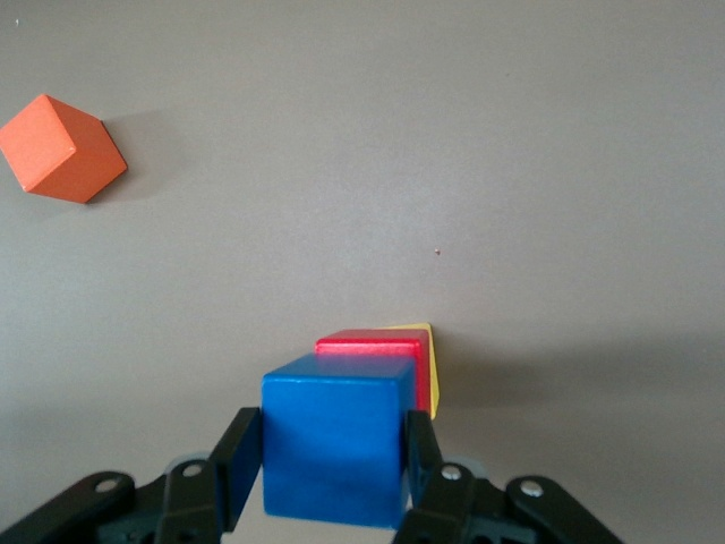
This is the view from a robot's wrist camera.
Q1. In terms of distance from the camera, does the surface at (117,19) exceed the surface at (385,135)?
A1. Yes.

Q2. What's the depth of the surface at (677,201) in this frame?
A2. Approximately 25.8 cm.

Q3. what depth is the surface at (292,313) at
A3. Somewhere near 30.6 cm.

Q4. the depth at the surface at (636,502)?
A4. The depth is 26.0 cm.

Q5. How far does the surface at (335,81) lie from the point of view of this shot?
A5. 30.2 cm or so.

Q6. How far does the surface at (620,142) lie from the point of view of this shot?
A6. Roughly 26.5 cm.

Q7. Estimate how far the surface at (117,19) lies from the surface at (620,142) in the physical scene.
A7. Roughly 37.7 cm in a straight line.

